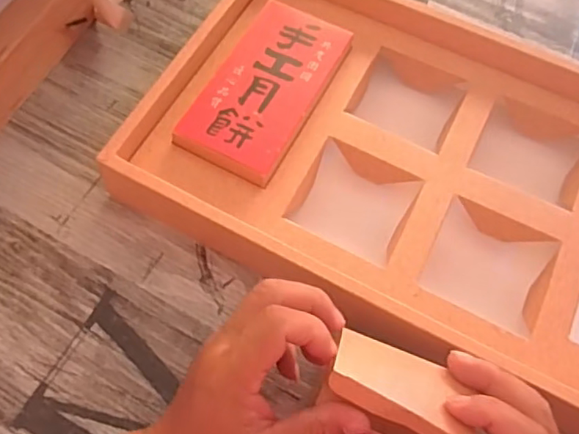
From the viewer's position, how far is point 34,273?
0.440 m

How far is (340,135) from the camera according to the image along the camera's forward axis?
48.4 centimetres

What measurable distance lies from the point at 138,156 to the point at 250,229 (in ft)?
0.388

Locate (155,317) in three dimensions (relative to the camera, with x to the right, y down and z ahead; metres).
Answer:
(-0.103, 0.077, 0.436)

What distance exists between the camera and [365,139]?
1.592 ft

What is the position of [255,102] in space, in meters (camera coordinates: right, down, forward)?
(-0.029, -0.095, 0.470)

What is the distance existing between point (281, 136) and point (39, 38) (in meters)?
0.267

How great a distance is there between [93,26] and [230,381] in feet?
1.342

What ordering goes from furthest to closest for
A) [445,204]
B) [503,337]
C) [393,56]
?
[393,56], [445,204], [503,337]

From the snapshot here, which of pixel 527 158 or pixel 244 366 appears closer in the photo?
pixel 244 366

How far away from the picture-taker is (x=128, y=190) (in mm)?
473

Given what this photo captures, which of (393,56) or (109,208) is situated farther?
(393,56)

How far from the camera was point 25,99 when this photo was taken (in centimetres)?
51.2

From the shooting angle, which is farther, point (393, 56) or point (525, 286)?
point (393, 56)

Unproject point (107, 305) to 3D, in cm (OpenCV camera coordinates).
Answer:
(-14.1, 6.8, 43.6)

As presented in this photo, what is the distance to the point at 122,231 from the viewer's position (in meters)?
0.465

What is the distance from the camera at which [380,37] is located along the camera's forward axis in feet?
1.783

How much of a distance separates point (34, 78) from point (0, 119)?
0.053 m

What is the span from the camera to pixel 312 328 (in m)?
0.319

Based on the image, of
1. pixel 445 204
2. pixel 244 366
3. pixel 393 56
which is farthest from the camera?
pixel 393 56

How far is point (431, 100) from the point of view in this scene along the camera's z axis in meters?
0.541

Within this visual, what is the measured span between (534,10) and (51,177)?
1.692 ft

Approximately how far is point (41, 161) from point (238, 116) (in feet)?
0.590
